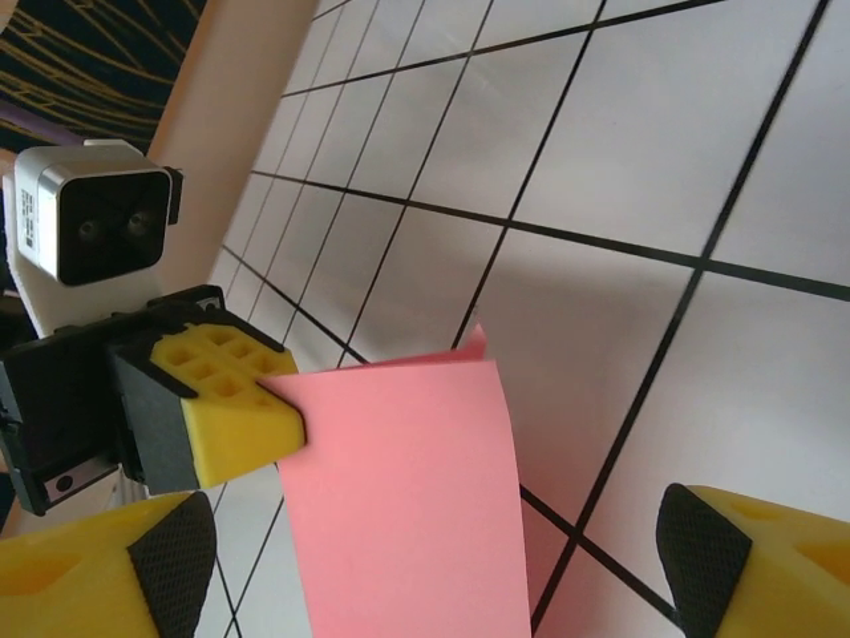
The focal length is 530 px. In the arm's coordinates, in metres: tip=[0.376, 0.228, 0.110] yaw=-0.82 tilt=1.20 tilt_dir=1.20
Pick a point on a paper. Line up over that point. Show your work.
Paper: pixel (403, 484)
Where the gripper would land: (690, 557)
Error right in the image ≈ -0.058 m
Error up in the image ≈ 0.023 m
Image right, in the arm's axes = (cos(yaw), sin(yaw)) = (cos(-0.82), sin(-0.82)) = (0.682, -0.731)
Image up, in the arm's axes = (-sin(yaw), cos(yaw)) = (0.731, 0.682)
Move = error right × image right + error up × image up = -0.058 × (0.682, -0.731) + 0.023 × (0.731, 0.682) = (-0.023, 0.058) m
New position = tip + move = (0.376, 0.228) + (-0.023, 0.058) = (0.353, 0.286) m
Distance to move = √((-0.023)² + 0.058²) = 0.062 m
Lined up before the move (within 0.02 m)? 0.062 ≥ 0.02, so no
